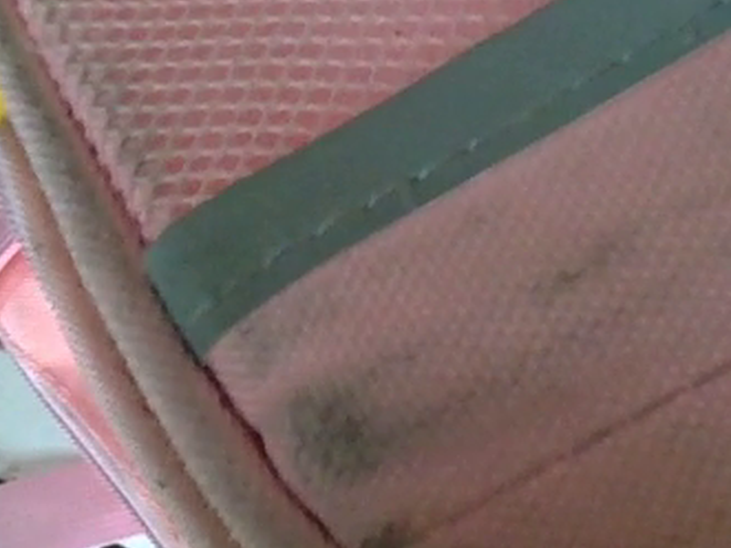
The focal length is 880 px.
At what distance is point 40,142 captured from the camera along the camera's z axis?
0.076 meters

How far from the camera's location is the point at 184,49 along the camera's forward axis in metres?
0.075

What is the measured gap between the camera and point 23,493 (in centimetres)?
23.6

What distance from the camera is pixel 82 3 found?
0.256 feet

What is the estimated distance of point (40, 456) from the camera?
23.9cm

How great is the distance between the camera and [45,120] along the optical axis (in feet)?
0.249

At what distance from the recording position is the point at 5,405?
244mm

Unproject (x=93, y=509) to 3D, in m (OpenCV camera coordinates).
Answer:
(-0.073, 0.063, 0.229)

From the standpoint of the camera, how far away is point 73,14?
7.8cm

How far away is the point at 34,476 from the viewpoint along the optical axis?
237 mm
